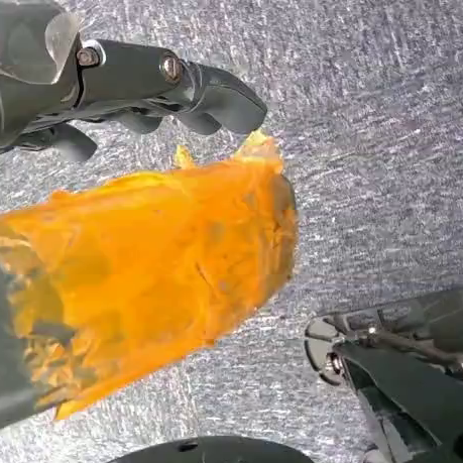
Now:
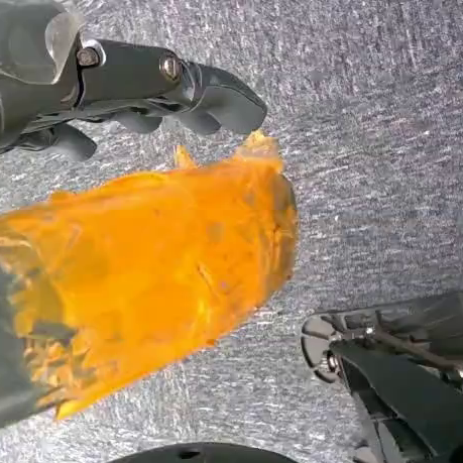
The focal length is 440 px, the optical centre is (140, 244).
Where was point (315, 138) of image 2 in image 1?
[308, 142]
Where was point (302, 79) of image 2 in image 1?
[292, 84]
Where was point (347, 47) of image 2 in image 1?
[334, 52]
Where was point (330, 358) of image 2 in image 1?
[334, 360]
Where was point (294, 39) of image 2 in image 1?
[282, 47]
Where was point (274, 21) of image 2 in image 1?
[262, 30]
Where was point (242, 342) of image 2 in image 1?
[246, 348]
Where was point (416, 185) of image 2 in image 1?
[410, 183]
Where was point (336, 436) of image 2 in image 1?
[345, 440]
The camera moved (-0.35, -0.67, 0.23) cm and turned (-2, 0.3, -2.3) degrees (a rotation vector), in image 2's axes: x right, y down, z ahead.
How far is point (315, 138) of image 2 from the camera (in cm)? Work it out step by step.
Same point in image 1: (308, 142)
Lens distortion: small
Corrected for the turn = (308, 142) rotated by (2, -0.3, 2.3) degrees = (311, 133)
Parallax in y = 133 - 138 = -5 px, too small to triangulate
Depth by eye: about 49.9 cm
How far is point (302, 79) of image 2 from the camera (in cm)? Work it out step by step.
Same point in image 1: (292, 84)
Lens distortion: small
Corrected for the turn = (292, 84) rotated by (2, -0.3, 2.3) degrees = (298, 73)
Parallax in y = 73 - 79 = -6 px, too small to triangulate
Depth by eye: about 50.1 cm
